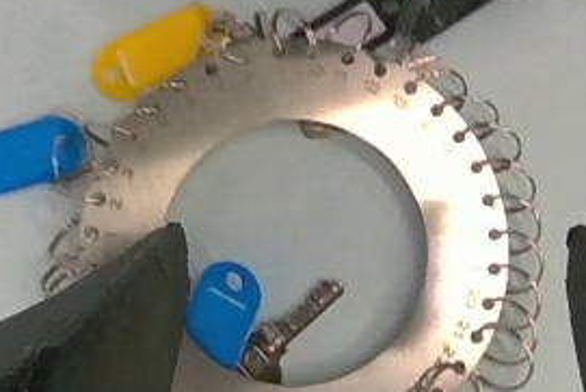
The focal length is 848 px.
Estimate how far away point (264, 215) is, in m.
0.285
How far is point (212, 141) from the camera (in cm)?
28.8
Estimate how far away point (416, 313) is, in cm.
27.7
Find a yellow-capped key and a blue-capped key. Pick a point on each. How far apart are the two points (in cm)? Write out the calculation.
Yellow-capped key: pixel (154, 48), depth ≈ 28.9 cm
Blue-capped key: pixel (13, 159), depth ≈ 28.2 cm
Offset across the image ≈ 5.9 cm
Depth offset = 28.9 − 28.2 = 0.7 cm
Straight-line distance = √(offset across the image² + depth offset²) = √(5.9² + 0.7²) = 5.9 cm
